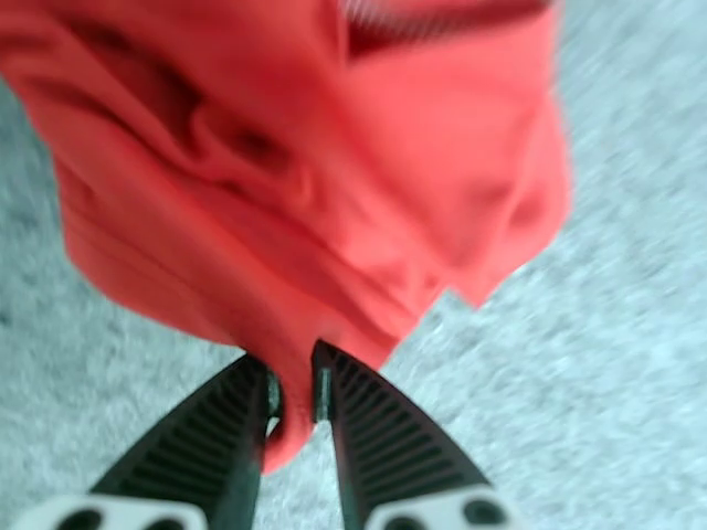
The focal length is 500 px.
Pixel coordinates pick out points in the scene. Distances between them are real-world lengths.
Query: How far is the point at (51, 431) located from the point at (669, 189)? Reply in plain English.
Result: roughly 229 mm
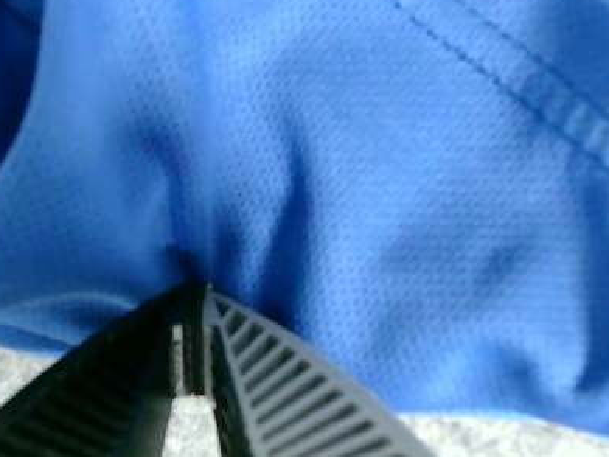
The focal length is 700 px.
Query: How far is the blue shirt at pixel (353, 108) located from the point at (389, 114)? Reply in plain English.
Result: roughly 6 mm
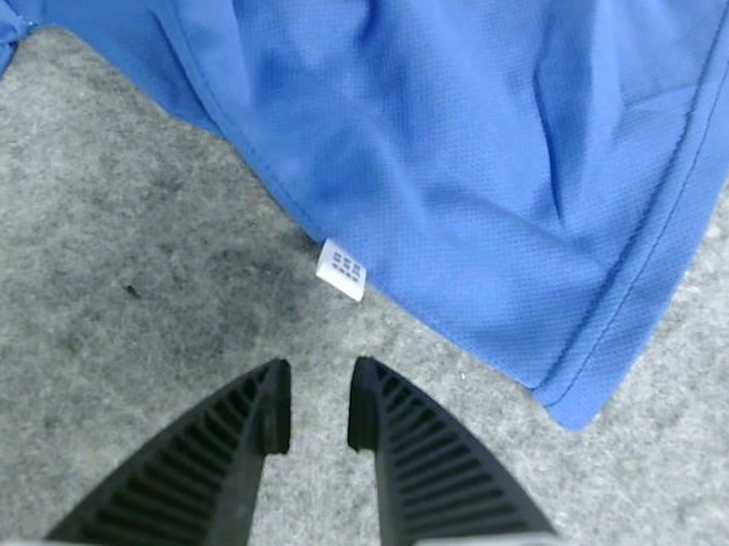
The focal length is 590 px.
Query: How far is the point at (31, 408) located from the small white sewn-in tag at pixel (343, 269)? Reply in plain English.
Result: roughly 92 mm
